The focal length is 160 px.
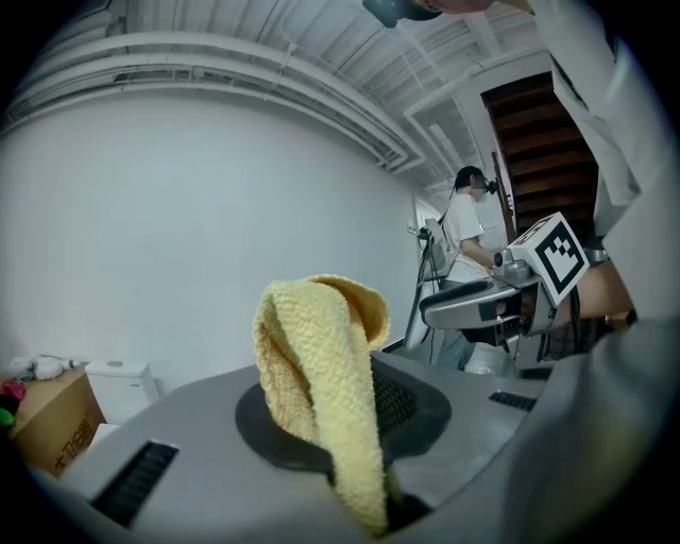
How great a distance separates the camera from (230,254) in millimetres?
857

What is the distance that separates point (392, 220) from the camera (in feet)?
6.012

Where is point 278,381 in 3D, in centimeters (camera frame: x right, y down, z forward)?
(-2.9, 5.2, 6.4)

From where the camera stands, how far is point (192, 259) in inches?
28.55

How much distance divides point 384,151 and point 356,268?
4.953 feet

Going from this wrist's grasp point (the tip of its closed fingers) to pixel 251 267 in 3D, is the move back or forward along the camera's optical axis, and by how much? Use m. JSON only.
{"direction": "forward", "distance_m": 0.821}

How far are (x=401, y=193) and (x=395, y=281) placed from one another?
4.031ft

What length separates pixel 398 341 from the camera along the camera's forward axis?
176.3 cm

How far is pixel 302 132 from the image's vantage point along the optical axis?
1174 millimetres

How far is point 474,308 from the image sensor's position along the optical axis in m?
0.124

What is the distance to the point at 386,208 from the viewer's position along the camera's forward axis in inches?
70.05

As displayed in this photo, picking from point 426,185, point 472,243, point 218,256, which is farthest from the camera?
point 426,185

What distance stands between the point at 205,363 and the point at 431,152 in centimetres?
298.0

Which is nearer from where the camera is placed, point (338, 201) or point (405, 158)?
point (338, 201)

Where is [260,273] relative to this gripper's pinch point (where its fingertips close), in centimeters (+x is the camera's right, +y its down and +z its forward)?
(-51.0, -4.5, 85.5)

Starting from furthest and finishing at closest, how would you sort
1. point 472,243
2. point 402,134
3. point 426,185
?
point 426,185 > point 402,134 > point 472,243

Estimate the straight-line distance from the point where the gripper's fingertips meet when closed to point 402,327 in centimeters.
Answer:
197.8

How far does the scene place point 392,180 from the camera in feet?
6.323

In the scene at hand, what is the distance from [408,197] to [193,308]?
8.737 feet

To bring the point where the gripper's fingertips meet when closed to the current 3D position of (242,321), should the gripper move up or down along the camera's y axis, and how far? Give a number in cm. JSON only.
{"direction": "down", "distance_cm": 24.9}

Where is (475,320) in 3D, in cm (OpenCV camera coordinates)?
(13.1, 4.6, 12.4)

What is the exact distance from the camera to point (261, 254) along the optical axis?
0.976 meters

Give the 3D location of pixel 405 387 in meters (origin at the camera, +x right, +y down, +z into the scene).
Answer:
(0.029, 0.051, 0.059)

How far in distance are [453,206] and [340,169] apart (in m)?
1.086

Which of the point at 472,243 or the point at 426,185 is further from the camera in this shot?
the point at 426,185

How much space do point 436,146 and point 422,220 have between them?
1116 millimetres

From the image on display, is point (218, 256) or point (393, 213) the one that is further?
point (393, 213)
